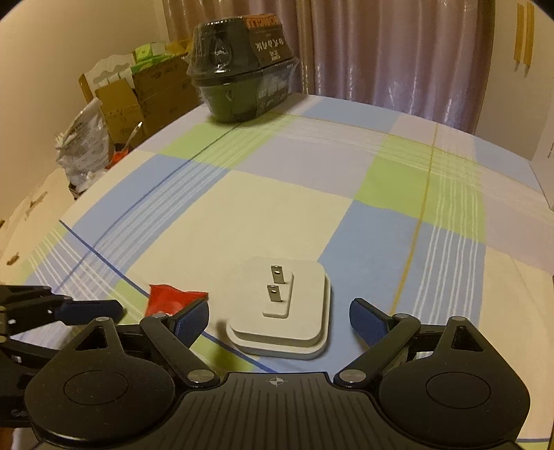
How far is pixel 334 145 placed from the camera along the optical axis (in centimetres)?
31.3

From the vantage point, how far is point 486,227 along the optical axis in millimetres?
204

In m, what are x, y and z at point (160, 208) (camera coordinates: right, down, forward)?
(-0.125, -0.034, 0.264)

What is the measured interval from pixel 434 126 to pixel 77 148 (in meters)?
1.135

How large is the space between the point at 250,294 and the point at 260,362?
4.6 centimetres

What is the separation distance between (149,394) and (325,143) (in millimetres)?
329

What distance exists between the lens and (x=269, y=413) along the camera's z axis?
0.046 m

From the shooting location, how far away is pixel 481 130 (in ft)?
2.659

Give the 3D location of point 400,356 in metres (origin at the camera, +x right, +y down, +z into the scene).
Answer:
(0.040, 0.037, 0.070)

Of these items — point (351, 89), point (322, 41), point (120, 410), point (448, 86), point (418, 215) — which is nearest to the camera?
point (120, 410)

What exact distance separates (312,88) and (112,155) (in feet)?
3.267

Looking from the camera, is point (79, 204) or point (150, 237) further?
point (79, 204)

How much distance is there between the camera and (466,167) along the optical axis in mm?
273

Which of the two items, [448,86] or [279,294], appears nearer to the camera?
[279,294]

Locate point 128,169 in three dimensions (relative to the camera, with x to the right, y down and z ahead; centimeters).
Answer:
(-21.7, -10.4, 33.1)

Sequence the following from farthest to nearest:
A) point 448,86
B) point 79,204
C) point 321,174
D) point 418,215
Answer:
point 448,86 > point 79,204 > point 321,174 > point 418,215

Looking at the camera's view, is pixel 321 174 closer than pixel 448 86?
Yes

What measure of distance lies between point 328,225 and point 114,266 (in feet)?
0.674

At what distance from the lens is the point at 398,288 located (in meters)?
0.178

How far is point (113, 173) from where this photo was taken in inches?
13.06

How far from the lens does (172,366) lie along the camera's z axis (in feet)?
0.200

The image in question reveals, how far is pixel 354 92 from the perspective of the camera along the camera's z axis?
1106 mm

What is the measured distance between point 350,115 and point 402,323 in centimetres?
38.5
